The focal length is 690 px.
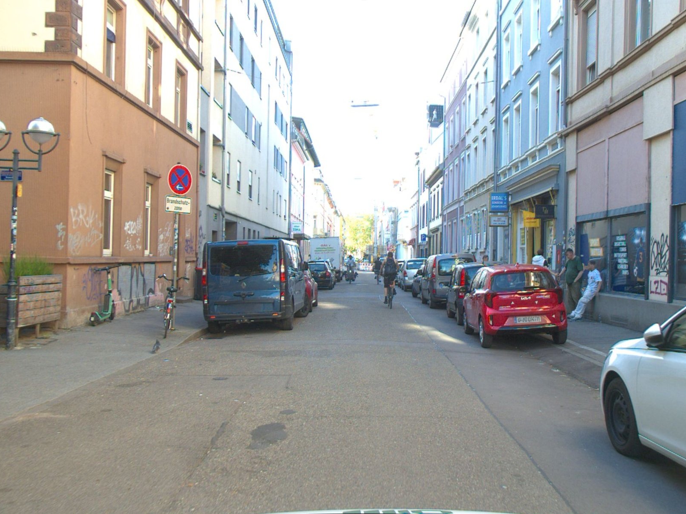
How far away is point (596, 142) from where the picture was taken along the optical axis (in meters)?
17.6

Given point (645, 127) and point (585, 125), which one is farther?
point (585, 125)

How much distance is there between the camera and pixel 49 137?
11673 mm

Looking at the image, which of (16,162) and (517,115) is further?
(517,115)

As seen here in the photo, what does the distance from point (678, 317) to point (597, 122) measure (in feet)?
44.7

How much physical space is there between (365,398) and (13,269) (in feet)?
23.7

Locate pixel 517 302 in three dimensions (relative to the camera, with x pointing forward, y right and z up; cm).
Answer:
(1277, 325, -81)

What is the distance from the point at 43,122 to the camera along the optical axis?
11506mm

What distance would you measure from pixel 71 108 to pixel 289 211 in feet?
138

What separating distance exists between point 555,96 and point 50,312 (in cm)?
1631

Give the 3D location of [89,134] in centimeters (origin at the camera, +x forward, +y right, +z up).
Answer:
(1451, -526, 243)

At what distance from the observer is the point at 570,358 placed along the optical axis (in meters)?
11.3

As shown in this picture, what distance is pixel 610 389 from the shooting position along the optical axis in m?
6.06

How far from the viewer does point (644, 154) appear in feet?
47.9

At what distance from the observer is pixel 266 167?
4172 centimetres

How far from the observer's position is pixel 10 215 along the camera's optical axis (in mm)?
13646

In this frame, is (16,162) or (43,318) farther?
(16,162)

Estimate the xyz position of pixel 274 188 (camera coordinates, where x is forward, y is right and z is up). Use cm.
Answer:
(4563, -452, 428)

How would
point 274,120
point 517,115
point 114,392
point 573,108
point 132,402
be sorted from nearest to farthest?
point 132,402, point 114,392, point 573,108, point 517,115, point 274,120

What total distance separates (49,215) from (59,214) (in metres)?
0.19

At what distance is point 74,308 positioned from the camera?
1396 centimetres

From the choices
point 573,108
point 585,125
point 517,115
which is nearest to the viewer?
point 585,125

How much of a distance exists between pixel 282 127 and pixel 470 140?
16.5 m
